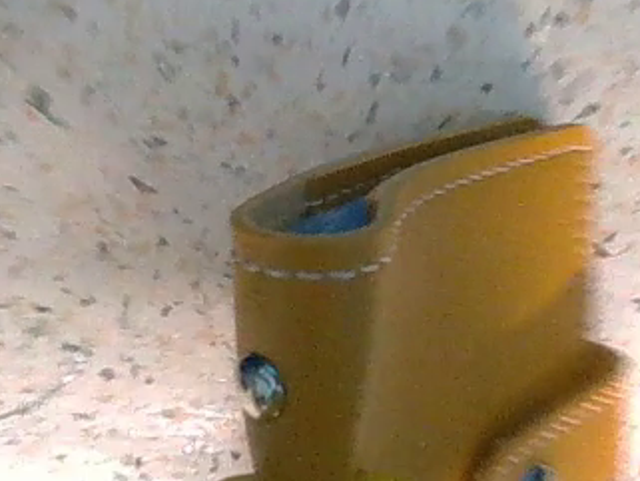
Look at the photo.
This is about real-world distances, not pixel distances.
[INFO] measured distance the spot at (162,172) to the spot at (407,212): 45 millimetres.
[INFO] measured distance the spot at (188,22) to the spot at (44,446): 76 millimetres.
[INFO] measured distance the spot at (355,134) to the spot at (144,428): 63 millimetres.
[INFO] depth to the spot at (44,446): 135 millimetres.
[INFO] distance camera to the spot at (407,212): 104 millimetres.
